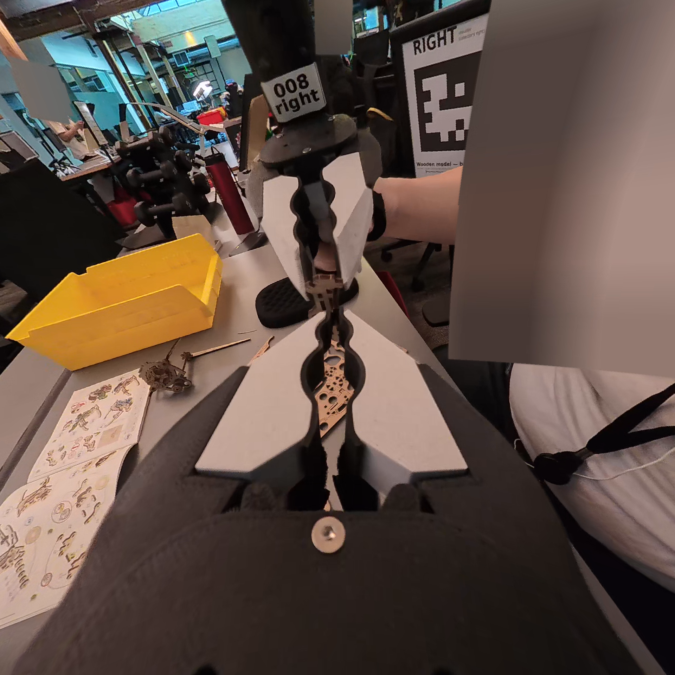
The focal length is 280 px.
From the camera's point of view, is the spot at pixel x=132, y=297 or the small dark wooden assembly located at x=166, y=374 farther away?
The spot at pixel x=132, y=297, I'd say.

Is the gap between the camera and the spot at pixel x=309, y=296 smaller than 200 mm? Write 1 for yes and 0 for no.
1

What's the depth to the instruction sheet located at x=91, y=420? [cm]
I'd say 40.8 cm.

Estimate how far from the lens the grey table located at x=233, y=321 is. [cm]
The grey table located at x=233, y=321 sits about 51.3 cm away.

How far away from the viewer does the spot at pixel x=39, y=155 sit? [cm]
Around 416.5 cm.

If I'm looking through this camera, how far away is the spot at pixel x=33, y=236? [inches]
Roughly 33.7 in.

